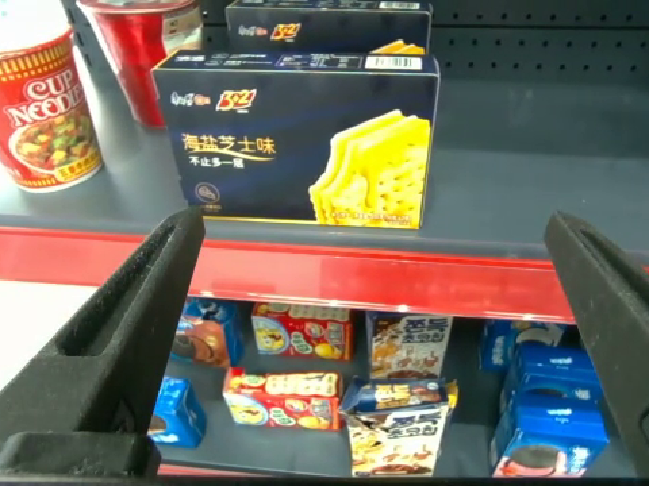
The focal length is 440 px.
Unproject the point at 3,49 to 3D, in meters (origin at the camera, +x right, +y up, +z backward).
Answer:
(-0.212, 0.128, -0.296)

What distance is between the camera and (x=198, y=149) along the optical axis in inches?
12.00

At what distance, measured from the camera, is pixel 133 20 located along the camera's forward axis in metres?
0.389

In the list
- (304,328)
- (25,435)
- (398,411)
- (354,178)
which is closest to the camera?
(25,435)

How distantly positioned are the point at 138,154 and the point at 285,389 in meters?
0.366

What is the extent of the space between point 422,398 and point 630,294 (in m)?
0.451

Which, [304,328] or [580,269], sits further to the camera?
[304,328]

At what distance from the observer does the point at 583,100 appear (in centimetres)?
46.5

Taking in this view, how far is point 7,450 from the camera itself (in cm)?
6.2

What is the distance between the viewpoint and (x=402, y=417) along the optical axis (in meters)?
0.506

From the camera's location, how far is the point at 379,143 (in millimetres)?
282

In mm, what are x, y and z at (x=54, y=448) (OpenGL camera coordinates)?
(-38, -30, -63)

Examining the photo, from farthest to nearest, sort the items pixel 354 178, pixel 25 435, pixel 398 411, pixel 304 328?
1. pixel 304 328
2. pixel 398 411
3. pixel 354 178
4. pixel 25 435

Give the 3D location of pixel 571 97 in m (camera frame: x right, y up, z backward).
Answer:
(0.270, 0.159, -0.470)

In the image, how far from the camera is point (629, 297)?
92mm

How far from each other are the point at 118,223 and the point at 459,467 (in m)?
0.538

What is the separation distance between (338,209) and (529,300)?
0.486 feet

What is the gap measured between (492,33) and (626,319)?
51.2cm

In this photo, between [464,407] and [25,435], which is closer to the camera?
[25,435]

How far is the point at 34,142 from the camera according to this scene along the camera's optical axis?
341 millimetres

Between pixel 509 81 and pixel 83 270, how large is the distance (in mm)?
489

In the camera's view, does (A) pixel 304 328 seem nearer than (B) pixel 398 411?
No

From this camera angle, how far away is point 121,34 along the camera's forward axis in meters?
0.397
